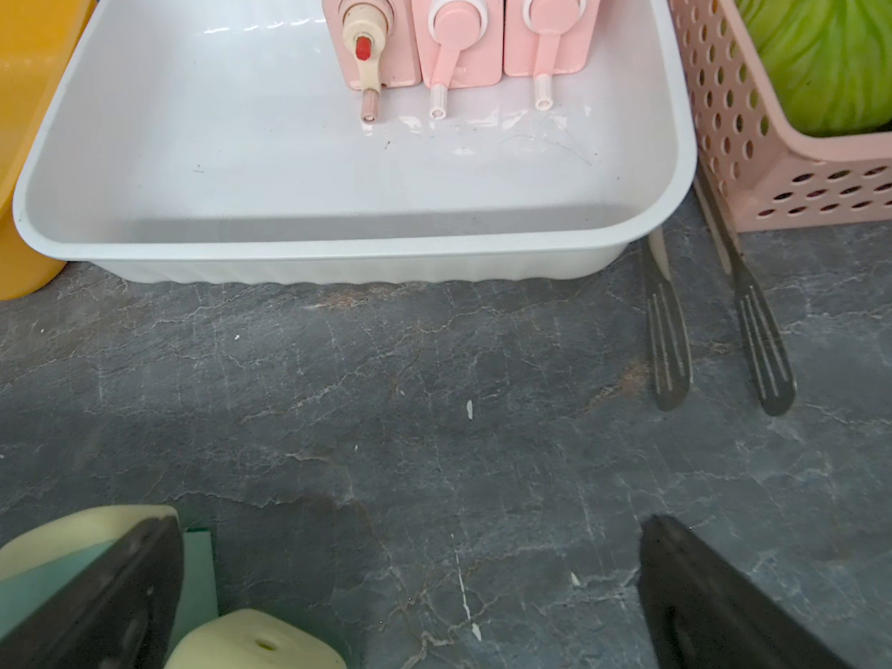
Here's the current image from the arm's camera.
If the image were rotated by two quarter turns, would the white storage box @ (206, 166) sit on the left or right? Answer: right
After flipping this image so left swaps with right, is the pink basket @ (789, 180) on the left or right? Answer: left
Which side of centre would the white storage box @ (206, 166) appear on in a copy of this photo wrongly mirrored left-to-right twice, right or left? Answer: left
